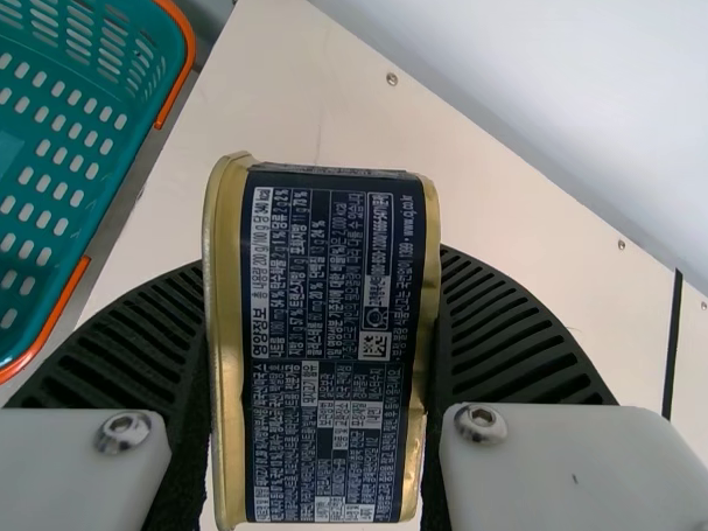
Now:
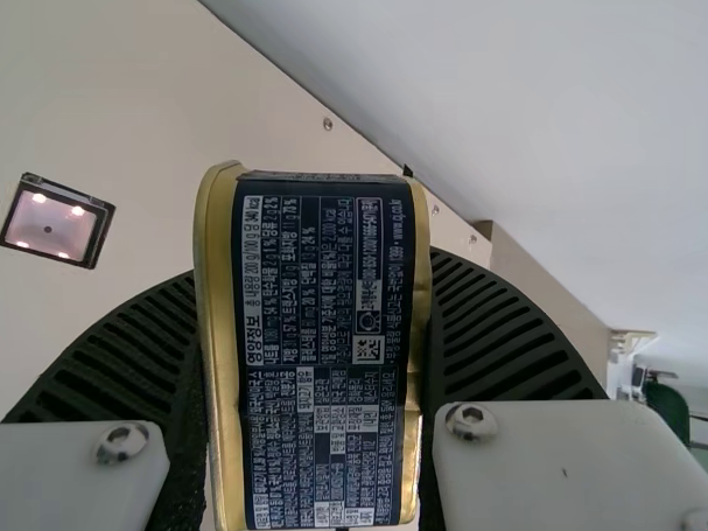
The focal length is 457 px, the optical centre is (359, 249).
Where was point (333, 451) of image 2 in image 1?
moved
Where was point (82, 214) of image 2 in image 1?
hidden
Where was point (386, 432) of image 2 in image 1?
moved
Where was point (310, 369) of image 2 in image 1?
moved
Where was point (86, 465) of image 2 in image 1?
on the gripper
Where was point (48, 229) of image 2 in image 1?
hidden
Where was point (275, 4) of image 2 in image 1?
[580, 171]
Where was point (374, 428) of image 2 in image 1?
moved
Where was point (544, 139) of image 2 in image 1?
out of view
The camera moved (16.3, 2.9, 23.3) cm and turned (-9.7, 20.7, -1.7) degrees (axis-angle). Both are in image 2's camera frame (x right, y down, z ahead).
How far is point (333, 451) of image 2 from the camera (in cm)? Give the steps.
Match in image 1: it moved, so can't triangulate
Depth by eye ≈ 10.4 cm
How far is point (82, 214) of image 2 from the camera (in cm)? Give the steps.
Match in image 1: hidden, so can't triangulate
Depth by eye ≈ 33.1 cm
